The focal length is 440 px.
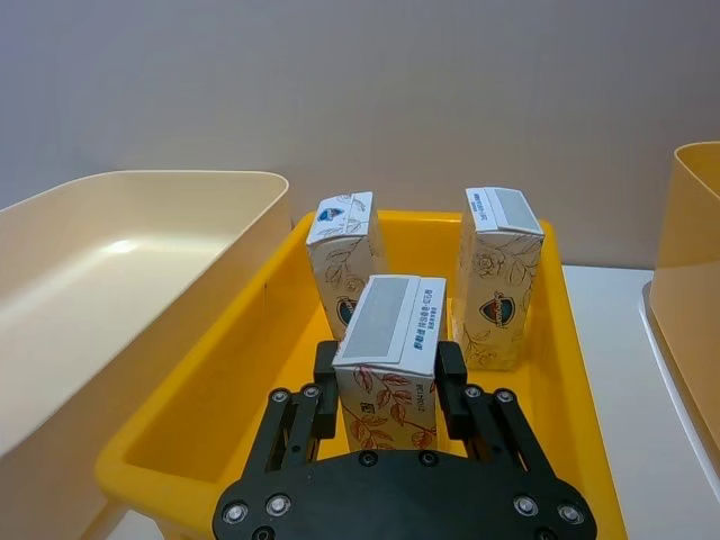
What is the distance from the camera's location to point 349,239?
23.1 cm

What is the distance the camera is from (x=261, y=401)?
0.27m

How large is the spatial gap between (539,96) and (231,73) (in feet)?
0.83

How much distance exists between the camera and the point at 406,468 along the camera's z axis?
11.6 cm

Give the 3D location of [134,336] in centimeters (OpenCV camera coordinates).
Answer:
(-11.0, 3.2, 21.2)

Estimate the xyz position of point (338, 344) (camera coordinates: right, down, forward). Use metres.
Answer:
(-0.009, 0.028, 0.164)

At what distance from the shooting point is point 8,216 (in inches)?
15.35

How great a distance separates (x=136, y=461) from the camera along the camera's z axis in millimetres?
169

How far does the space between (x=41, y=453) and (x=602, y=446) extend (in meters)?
0.21

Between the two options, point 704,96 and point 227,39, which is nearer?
point 704,96

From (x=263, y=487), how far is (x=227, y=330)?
12.7cm

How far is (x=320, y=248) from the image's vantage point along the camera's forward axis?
23.5 cm

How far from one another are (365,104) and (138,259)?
28.1 centimetres

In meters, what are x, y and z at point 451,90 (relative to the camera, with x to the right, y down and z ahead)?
(0.070, -0.140, 0.342)

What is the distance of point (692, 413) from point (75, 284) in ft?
1.63

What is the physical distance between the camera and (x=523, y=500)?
0.360ft

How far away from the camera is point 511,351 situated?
26.5cm

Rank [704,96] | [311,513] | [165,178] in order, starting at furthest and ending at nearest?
1. [165,178]
2. [704,96]
3. [311,513]

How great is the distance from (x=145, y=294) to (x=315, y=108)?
226 millimetres

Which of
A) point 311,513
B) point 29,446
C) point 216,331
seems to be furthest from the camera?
point 216,331

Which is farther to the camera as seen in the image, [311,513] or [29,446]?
[29,446]

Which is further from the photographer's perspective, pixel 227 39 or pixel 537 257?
pixel 227 39

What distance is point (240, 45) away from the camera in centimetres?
36.5
